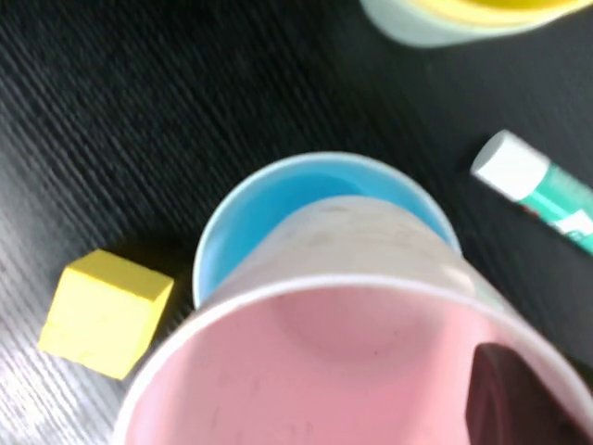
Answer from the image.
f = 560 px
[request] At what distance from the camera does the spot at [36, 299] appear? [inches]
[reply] 9.6 inches.
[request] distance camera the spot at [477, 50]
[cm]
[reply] 22.5 centimetres.
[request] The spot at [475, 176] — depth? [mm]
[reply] 232 millimetres.
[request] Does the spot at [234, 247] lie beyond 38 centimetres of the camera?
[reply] No.
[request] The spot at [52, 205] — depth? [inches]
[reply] 9.3 inches.
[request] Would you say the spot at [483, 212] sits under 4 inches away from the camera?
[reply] No.
